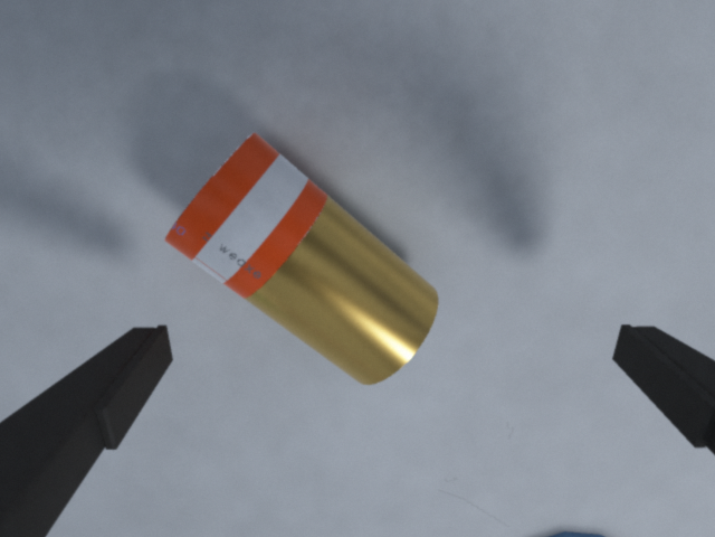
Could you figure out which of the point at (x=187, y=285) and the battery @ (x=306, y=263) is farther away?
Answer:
The point at (x=187, y=285)
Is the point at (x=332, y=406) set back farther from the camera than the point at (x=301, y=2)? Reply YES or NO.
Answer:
YES
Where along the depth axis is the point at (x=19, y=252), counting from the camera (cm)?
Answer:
12.8 cm
